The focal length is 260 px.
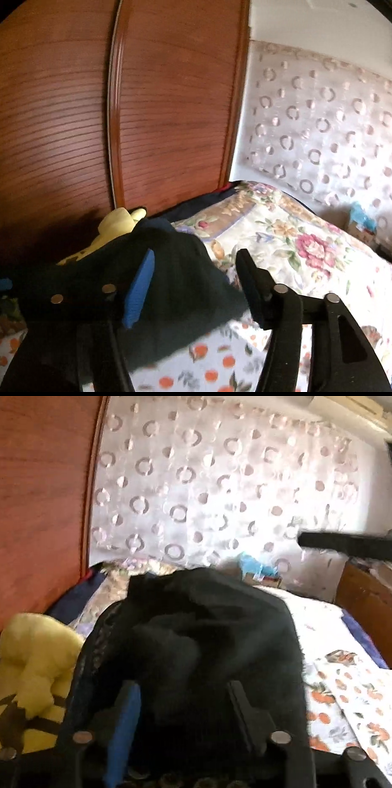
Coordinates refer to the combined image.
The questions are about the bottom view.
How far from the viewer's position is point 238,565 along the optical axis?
2082 millimetres

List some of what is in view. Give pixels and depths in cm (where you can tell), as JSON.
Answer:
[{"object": "dark black fabric garment", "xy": [201, 637]}, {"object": "yellow plush-like garment", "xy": [33, 671], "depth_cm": 31.8}]

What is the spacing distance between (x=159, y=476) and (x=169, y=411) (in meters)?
0.537

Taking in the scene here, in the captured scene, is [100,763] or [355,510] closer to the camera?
[100,763]

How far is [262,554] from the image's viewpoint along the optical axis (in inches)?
81.04

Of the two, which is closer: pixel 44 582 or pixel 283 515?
pixel 44 582

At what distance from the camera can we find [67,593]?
0.911 m

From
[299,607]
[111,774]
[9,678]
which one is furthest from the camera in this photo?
[299,607]

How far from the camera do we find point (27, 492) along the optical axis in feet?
1.837

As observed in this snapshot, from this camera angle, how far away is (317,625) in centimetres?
118.0

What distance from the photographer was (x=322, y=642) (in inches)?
40.13

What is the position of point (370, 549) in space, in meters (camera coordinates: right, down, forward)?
(0.160, -0.044, 0.198)

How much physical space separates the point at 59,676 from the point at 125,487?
1766mm

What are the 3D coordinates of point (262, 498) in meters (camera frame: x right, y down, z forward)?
(0.512, -0.729, 1.892)

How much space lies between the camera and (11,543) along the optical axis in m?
0.535

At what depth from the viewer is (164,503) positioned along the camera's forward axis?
187.5 centimetres

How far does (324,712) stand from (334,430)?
2.274 meters

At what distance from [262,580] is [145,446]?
4.367 feet
